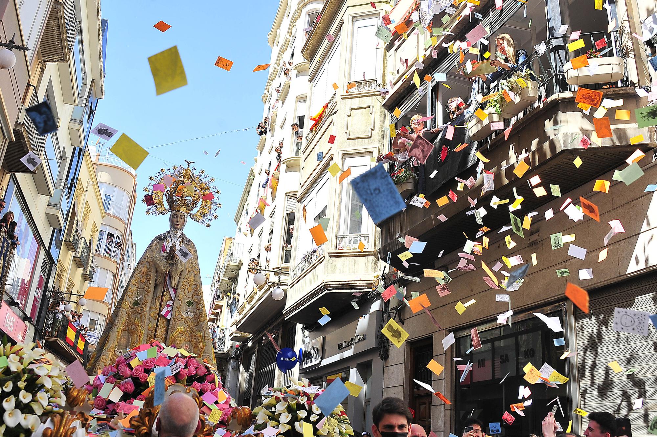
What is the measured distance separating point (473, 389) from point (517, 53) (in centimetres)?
494

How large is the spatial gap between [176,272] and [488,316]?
4.80 metres

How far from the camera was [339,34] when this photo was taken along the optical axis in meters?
16.2

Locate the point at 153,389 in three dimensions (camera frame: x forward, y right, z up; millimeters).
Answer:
(3350, -1003, -981)

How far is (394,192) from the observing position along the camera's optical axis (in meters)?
8.89

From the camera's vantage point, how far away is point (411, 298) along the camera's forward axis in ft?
35.4

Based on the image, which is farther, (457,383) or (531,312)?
(457,383)

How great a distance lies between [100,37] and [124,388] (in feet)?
61.2

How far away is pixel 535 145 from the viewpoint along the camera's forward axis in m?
7.09

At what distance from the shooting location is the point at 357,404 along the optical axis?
1261 cm

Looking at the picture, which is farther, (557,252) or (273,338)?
(273,338)

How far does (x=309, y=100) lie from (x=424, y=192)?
983cm

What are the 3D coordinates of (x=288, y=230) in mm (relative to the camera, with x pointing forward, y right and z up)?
(19656, -1345, -421)

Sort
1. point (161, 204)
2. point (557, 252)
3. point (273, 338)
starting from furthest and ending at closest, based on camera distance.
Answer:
1. point (273, 338)
2. point (557, 252)
3. point (161, 204)

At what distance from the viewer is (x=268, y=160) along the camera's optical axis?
26922mm

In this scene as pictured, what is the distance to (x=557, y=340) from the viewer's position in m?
6.98

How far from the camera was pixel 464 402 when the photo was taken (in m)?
8.64

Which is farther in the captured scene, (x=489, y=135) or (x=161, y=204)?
(x=489, y=135)

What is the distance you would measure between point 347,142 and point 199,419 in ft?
37.9

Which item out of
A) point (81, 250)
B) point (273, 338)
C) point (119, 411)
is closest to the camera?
point (119, 411)

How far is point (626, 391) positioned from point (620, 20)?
424 centimetres

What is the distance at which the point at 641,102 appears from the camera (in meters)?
6.38

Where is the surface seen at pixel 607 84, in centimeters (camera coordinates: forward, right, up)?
(684, 327, 157)
